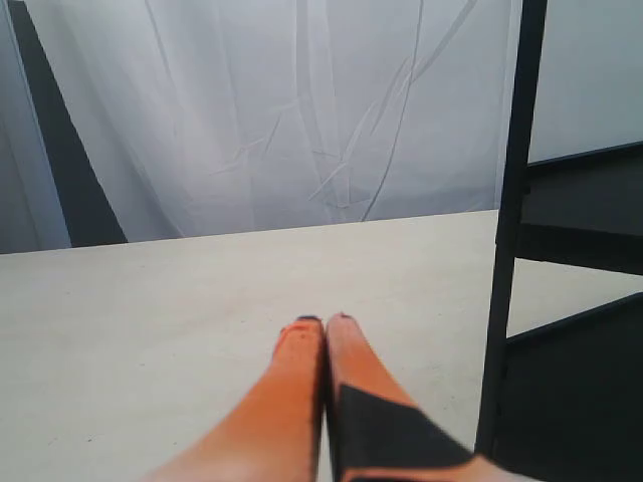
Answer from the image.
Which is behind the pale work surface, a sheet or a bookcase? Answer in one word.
Sheet
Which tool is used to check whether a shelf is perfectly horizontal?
A spirit level
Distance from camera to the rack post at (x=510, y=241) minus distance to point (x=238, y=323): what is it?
-24.7 cm
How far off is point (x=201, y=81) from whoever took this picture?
69.1 cm
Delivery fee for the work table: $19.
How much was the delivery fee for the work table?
The delivery fee was $19.
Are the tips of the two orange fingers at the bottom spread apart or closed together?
Closed together
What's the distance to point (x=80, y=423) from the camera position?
40.1 cm
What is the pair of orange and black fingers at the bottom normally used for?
Gripping and picking up objects
